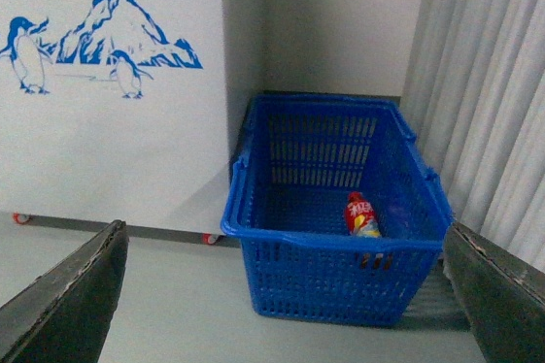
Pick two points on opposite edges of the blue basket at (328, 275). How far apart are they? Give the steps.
Physical size ≈ 31.9 cm
Edge pixels: (228, 197), (450, 220)
Size in the image = √((450 - 228)² + (220 - 197)²) = 223 px
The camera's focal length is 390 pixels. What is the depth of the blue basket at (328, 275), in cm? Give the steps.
Distance = focal length × physical size / size in the image = 390 × 31.9 / 223 = 55.8 cm
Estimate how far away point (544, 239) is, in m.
0.512
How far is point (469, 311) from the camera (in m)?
0.091
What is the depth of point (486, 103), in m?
0.603
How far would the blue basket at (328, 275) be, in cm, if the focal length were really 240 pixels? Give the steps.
Distance = focal length × physical size / size in the image = 240 × 31.9 / 223 = 34.3 cm
